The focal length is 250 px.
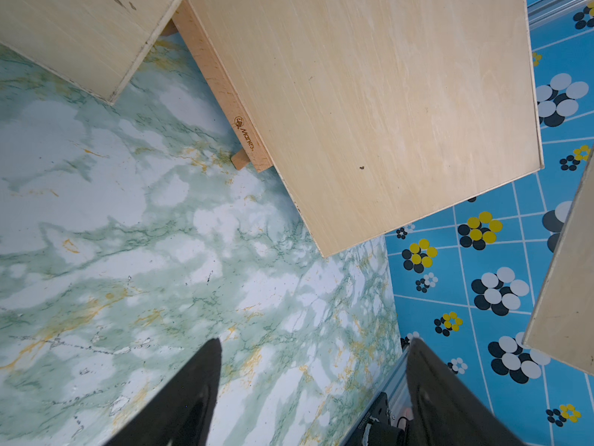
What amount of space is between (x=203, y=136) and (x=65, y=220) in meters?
0.152

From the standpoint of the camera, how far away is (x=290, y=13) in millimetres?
249

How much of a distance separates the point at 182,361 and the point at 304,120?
0.263 meters

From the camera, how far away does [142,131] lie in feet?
0.808

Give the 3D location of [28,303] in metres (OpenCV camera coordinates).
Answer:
(-0.177, 0.049, 0.179)

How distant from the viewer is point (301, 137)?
0.950 feet

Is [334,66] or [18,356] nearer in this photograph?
[18,356]

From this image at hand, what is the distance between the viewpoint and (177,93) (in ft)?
0.916

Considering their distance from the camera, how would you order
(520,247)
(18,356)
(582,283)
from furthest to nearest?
1. (520,247)
2. (582,283)
3. (18,356)

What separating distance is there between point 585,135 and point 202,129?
74.8 cm

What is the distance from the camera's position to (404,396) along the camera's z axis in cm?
64.3

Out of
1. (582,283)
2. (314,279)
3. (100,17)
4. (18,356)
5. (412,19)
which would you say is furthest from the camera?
(314,279)

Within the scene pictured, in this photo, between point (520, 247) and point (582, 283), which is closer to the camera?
point (582, 283)

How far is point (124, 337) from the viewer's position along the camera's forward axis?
0.710 feet

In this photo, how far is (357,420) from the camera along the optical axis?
1.536ft

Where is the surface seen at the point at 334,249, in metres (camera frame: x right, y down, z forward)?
(0.050, 0.031, 0.327)

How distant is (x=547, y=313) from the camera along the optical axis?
0.955 ft

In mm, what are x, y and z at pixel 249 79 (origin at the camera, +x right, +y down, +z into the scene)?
(-52, -150, 277)

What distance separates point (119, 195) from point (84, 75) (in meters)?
0.092

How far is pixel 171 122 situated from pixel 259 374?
0.289 meters

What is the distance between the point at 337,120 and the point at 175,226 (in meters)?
0.205

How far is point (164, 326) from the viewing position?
0.241 meters

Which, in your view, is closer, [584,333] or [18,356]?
[18,356]
